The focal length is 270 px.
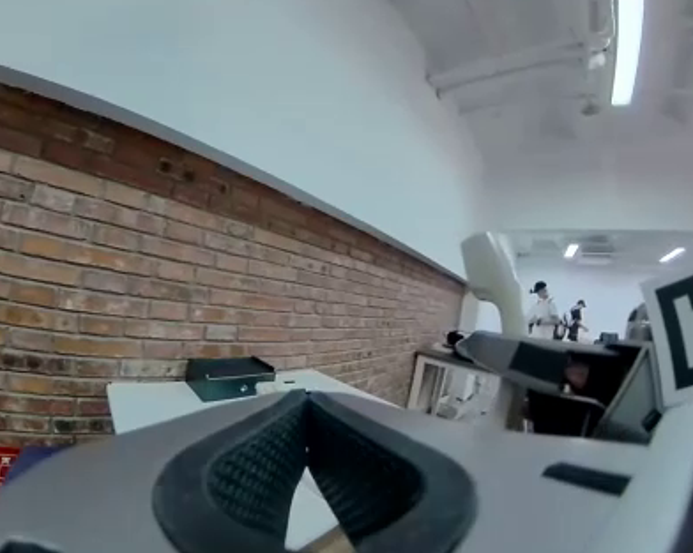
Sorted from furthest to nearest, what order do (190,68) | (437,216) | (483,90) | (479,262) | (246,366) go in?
1. (483,90)
2. (437,216)
3. (246,366)
4. (190,68)
5. (479,262)

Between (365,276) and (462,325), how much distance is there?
2.16m

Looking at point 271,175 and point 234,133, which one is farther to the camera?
point 271,175

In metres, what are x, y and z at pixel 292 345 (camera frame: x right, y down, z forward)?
(-0.216, 0.285, 1.061)

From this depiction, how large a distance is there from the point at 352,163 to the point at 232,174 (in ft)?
1.67

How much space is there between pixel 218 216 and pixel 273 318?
430 millimetres

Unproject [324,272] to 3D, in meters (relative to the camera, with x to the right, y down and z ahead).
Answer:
(-0.097, -0.015, 1.185)

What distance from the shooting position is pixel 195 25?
0.49m

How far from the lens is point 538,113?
7.948ft

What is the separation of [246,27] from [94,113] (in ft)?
1.79

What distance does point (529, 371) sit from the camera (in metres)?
0.15

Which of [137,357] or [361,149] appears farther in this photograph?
[361,149]

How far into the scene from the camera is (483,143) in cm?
319.6

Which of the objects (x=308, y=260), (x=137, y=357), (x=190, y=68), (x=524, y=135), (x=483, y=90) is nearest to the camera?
(x=190, y=68)

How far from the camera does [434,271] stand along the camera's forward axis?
7.430 feet

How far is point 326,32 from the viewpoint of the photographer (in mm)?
900

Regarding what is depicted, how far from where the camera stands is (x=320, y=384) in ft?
3.30

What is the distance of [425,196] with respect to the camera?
1.70 meters

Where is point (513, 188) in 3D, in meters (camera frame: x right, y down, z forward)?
(2.223, -1.121, 3.192)

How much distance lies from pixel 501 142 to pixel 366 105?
113.80 inches

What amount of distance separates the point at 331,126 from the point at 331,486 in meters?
1.09

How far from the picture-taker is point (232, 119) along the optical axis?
63.1 centimetres

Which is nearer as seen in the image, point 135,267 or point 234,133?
point 135,267
